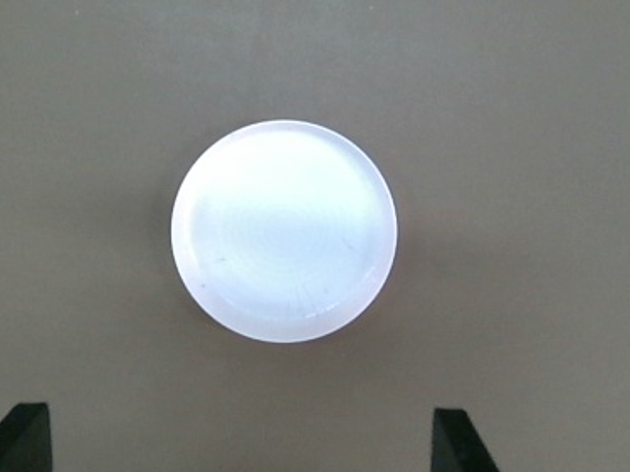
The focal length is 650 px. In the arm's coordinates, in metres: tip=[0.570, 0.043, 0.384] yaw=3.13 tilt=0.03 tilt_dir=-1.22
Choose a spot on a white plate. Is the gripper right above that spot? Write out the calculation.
White plate: at (283, 227)
Where the gripper would land: (277, 219)
Gap right in the picture ≈ 0.004 m
Gap up in the picture ≈ -0.007 m
Picture right, in the arm's axes = (cos(yaw), sin(yaw)) = (cos(3.13), sin(3.13)) = (-1.000, 0.012)
Picture up, in the arm's axes = (-sin(yaw), cos(yaw)) = (-0.012, -1.000)
Move = gap right * picture right + gap up * picture up = 0.004 * (-1.000, 0.012) + (-0.007) * (-0.012, -1.000) = (-0.004, 0.007) m
Target = tip + move = (0.570, 0.043) + (-0.004, 0.007) = (0.566, 0.050) m
Length of the move = sqrt((-0.004)^2 + 0.007^2) = 0.008 m
Lined up (within 0.02 m)? 0.008 < 0.02, so yes
